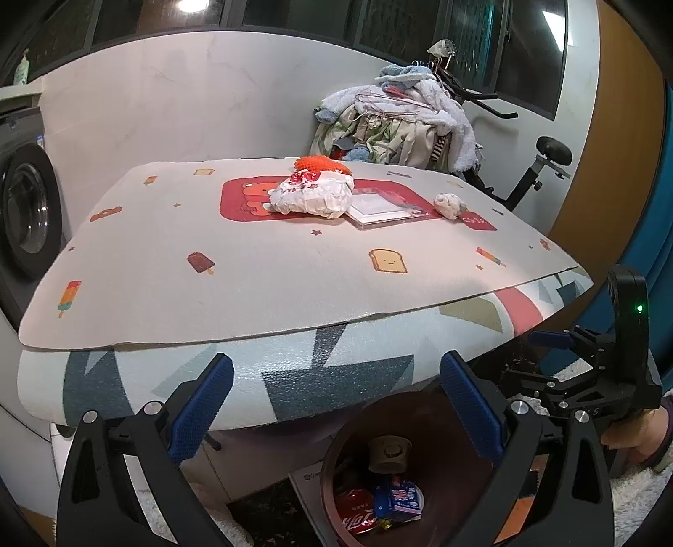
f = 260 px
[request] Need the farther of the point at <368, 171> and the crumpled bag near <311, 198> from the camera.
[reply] point at <368, 171>
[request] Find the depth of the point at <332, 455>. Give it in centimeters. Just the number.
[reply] 25
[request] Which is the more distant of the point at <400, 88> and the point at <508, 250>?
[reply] point at <400, 88>
